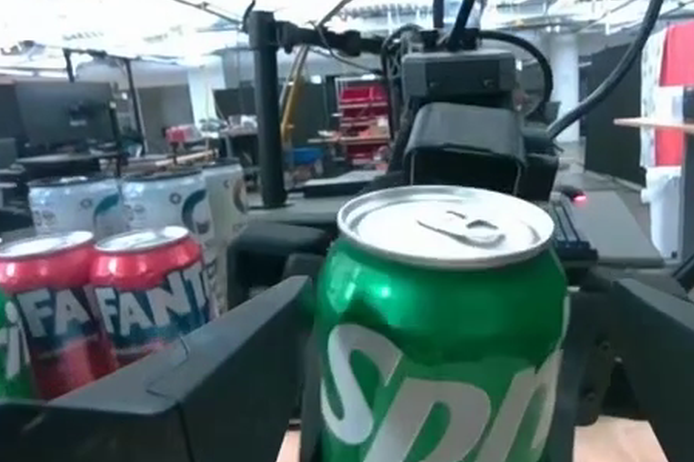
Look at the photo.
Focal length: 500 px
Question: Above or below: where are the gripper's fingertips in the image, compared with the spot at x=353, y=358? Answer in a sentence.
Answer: The gripper's fingertips appear above the spot at x=353, y=358 in the image.

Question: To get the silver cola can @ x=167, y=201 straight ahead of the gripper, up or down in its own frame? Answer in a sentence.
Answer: It's down.

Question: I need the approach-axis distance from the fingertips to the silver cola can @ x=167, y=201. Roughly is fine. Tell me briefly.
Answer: Roughly 23 centimetres.

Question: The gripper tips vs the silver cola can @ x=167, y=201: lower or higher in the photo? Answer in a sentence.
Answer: In the photo, the gripper tips appear lower than the silver cola can @ x=167, y=201.

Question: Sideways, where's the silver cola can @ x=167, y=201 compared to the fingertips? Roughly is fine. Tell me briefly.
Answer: 19 centimetres to the left, roughly.

